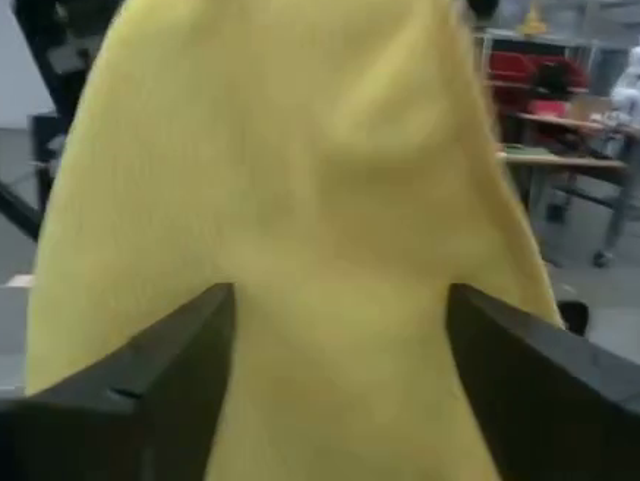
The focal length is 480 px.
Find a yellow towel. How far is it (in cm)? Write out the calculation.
Pixel: (281, 169)
Endpoints: (47, 218), (522, 218)
Apparent span = 522 - 47 = 475 px
Actual span: about 10.8 cm
Depth = focal length * actual span / apparent span = 480 * 10.8 / 475 = 10.9 cm
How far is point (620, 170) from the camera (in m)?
3.06
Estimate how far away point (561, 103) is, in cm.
374.0
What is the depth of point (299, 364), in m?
0.11
